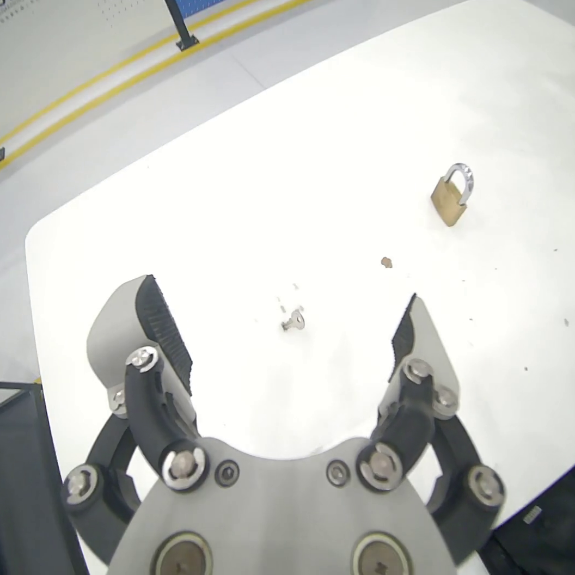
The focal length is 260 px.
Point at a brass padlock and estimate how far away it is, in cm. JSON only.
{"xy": [449, 202], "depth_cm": 26.9}
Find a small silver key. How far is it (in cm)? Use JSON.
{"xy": [297, 320], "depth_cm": 26.8}
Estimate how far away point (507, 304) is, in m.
0.249
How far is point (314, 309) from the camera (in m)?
0.274
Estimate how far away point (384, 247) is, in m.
0.287
